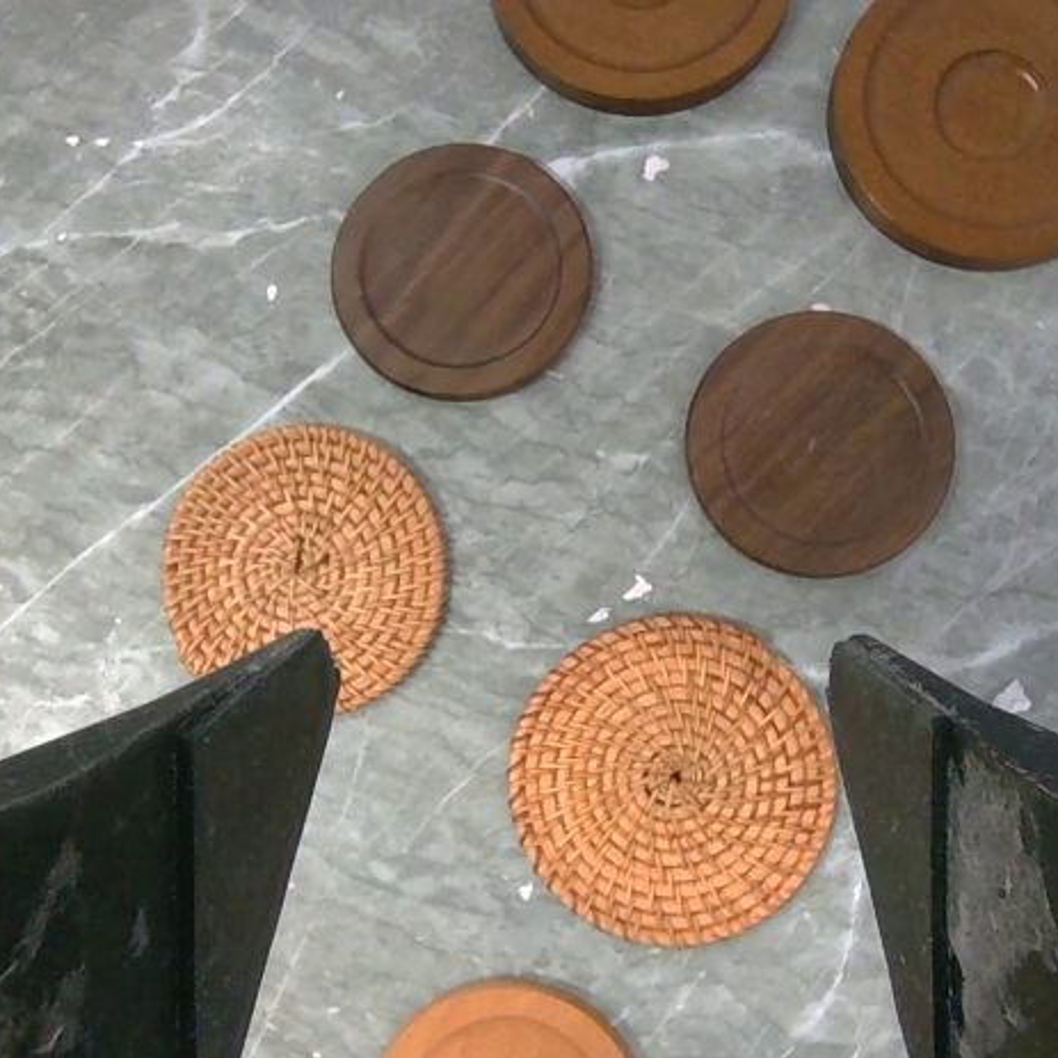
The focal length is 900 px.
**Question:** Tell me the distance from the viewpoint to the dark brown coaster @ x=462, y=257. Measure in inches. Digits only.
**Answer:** 12.1

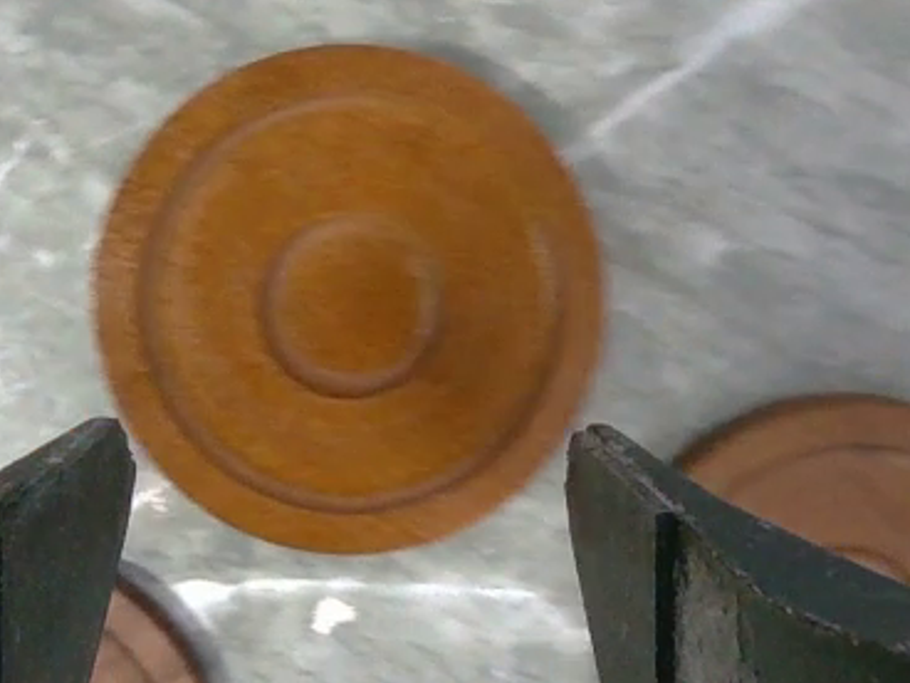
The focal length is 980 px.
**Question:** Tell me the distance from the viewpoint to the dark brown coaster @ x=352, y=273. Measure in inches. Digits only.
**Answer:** 8.3

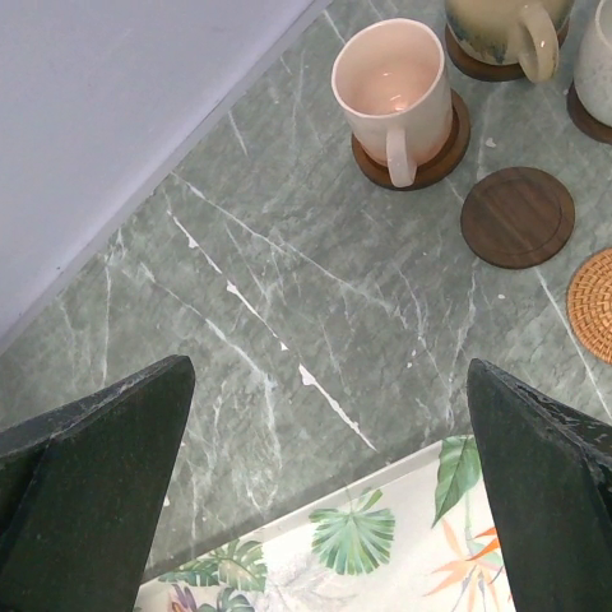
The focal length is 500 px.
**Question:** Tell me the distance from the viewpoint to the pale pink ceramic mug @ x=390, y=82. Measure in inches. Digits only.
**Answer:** 17.0

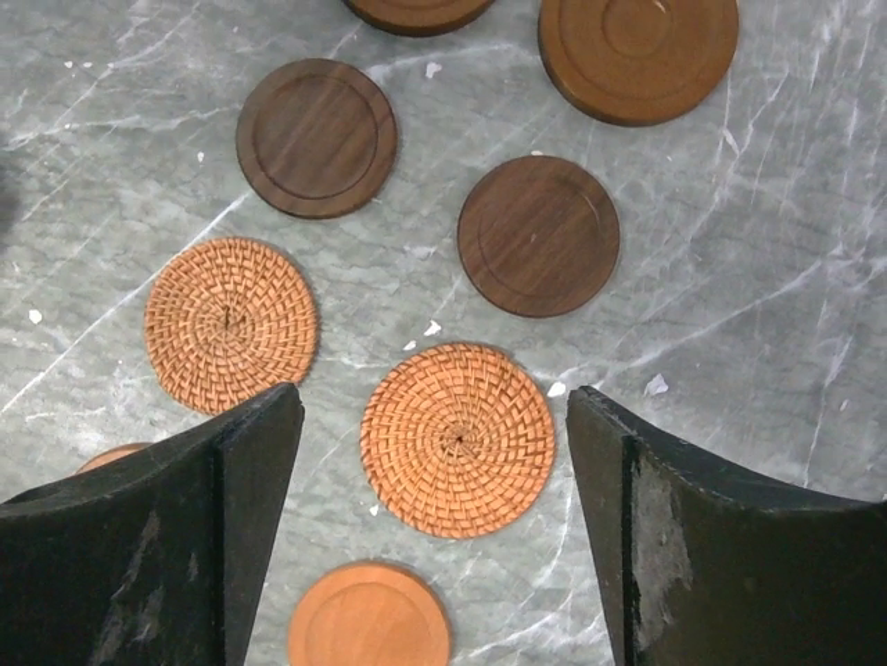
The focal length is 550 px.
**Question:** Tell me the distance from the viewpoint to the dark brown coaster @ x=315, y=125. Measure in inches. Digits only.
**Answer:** 11.9

